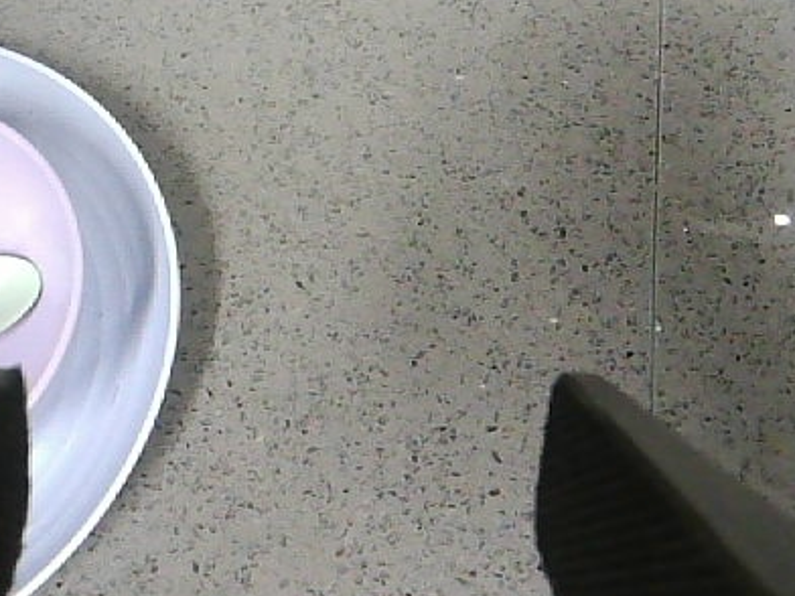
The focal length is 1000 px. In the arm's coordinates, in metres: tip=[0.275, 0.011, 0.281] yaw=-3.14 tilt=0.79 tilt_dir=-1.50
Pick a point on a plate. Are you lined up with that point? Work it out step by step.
Plate: pixel (92, 422)
Going straight down, the gripper lands at: (319, 569)
Gap right in the image ≈ -0.073 m
Gap up in the image ≈ 0.044 m
Image right, in the arm's axes = (cos(yaw), sin(yaw)) = (cos(-3.14), sin(-3.14)) = (-1.000, -0.002)
Image up, in the arm's axes = (-sin(yaw), cos(yaw)) = (0.002, -1.000)
Move = gap right · image right + gap up · image up = -0.073 · (-1.000, -0.002) + 0.044 · (0.002, -1.000) = (0.073, -0.044) m
New position = tip + move = (0.275, 0.011) + (0.073, -0.044) = (0.348, -0.033) m
Length of the move = √(0.073² + (-0.044)²) = 0.085 m
Lined up (within 0.02 m)? 0.085 ≥ 0.02, so no
